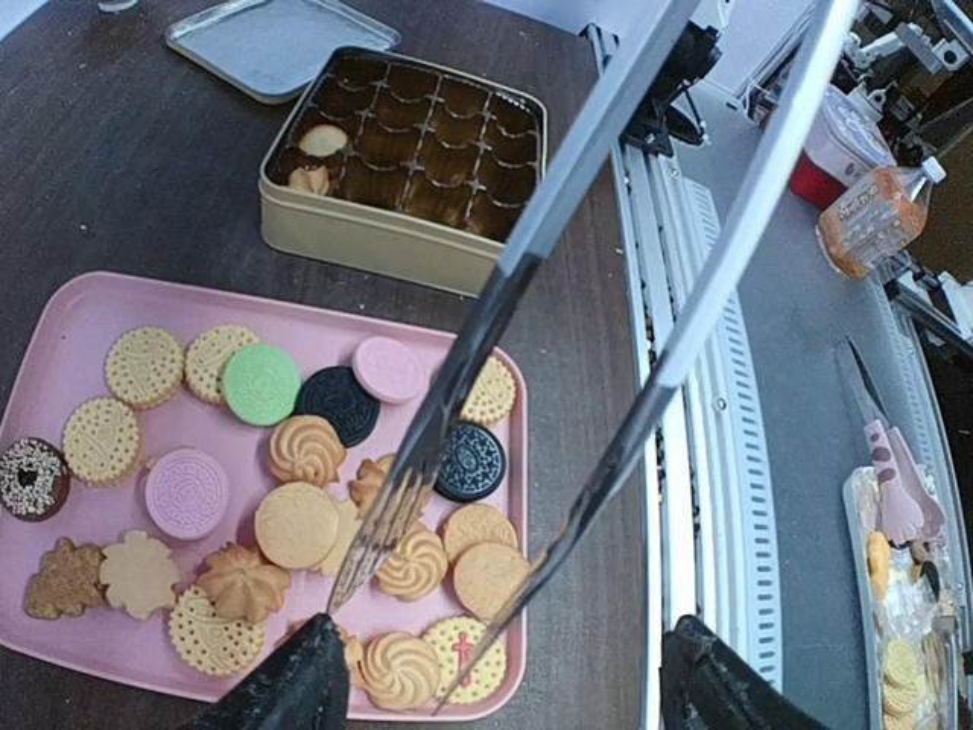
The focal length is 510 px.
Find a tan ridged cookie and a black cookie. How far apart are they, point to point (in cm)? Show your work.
Tan ridged cookie: pixel (143, 364), depth ≈ 23.6 cm
Black cookie: pixel (332, 396), depth ≈ 26.7 cm
Difference in the image plane ≈ 10.7 cm
Depth difference = 26.7 − 23.6 = 3.1 cm
Total distance = √(difference in the image plane² + depth difference²) = √(10.7² + 3.1²) = 11.1 cm
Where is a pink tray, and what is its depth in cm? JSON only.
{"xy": [96, 307], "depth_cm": 24.4}
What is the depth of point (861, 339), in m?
0.526
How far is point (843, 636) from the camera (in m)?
0.336
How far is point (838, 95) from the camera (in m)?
0.585
